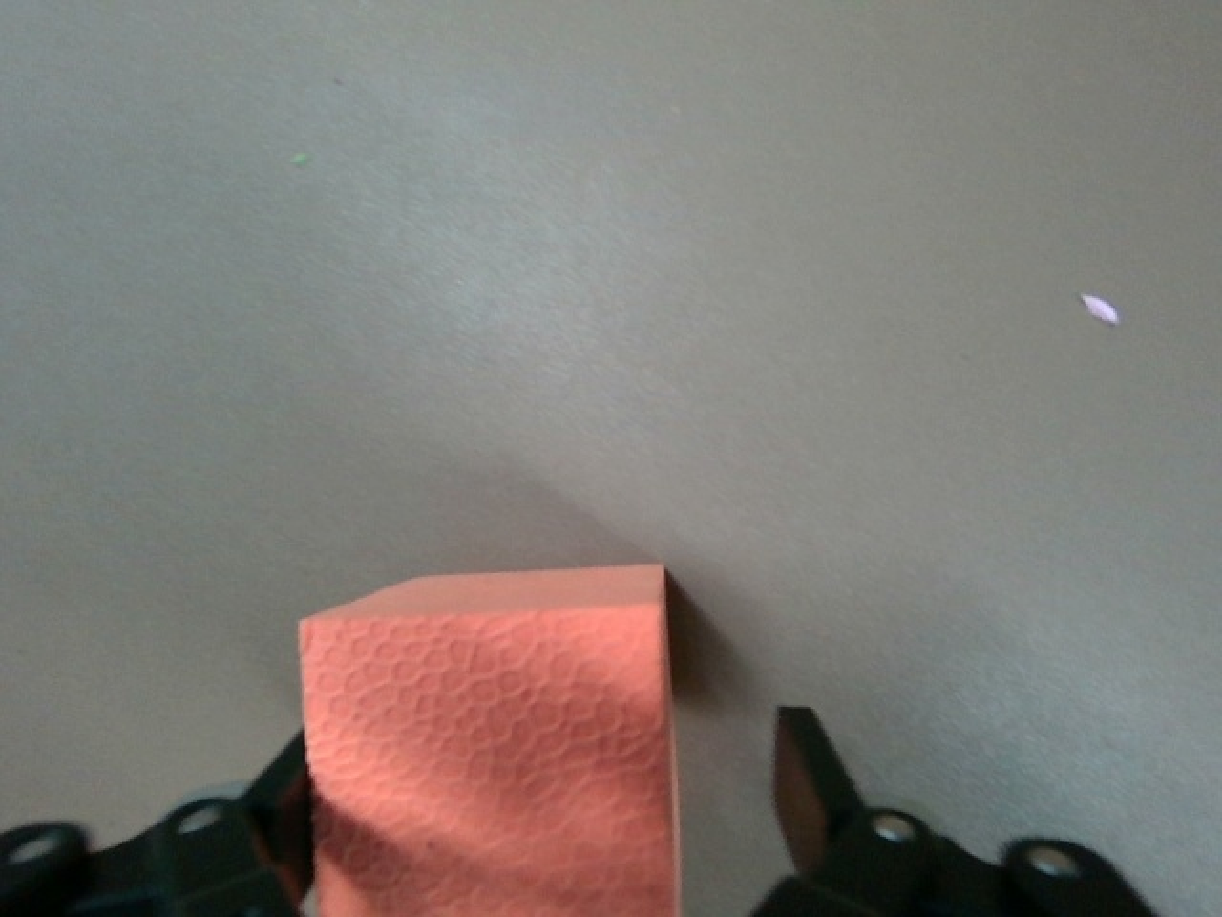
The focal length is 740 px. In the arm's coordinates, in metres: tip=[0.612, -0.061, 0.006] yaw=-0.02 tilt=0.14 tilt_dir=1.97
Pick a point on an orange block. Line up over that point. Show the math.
Orange block: pixel (489, 740)
Going straight down, the gripper lands at: (570, 746)
Gap right in the image ≈ -0.007 m
Gap up in the image ≈ 0.017 m
Image right, in the arm's axes = (cos(yaw), sin(yaw)) = (cos(-0.02), sin(-0.02)) = (1.000, -0.020)
Image up, in the arm's axes = (-sin(yaw), cos(yaw)) = (0.020, 1.000)
Move = gap right × image right + gap up × image up = -0.007 × (1.000, -0.020) + 0.017 × (0.020, 1.000) = (-0.007, 0.017) m
Goal = tip + move = (0.612, -0.061) + (-0.007, 0.017) = (0.605, -0.044) m
Distance to move = √((-0.007)² + 0.017²) = 0.018 m
Lined up to begin with (within 0.02 m)? 0.018 < 0.02, so yes
